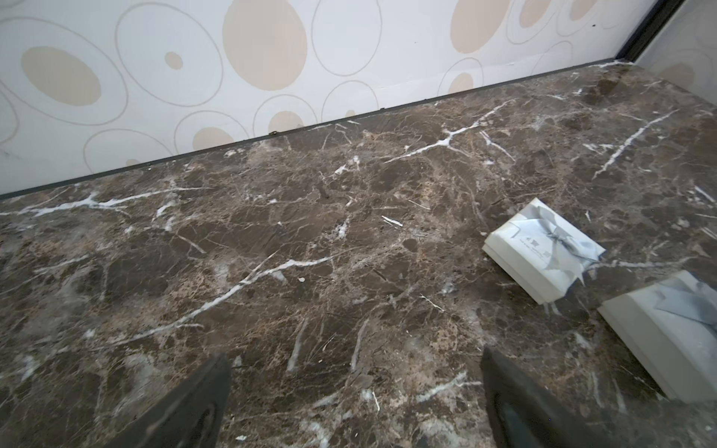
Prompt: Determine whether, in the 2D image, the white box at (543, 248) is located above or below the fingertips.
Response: above

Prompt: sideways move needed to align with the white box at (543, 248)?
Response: right by 174 mm

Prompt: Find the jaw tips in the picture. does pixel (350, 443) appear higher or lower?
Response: lower

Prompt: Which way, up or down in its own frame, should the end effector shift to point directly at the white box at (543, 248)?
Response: down

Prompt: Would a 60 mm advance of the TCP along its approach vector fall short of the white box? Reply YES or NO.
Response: YES

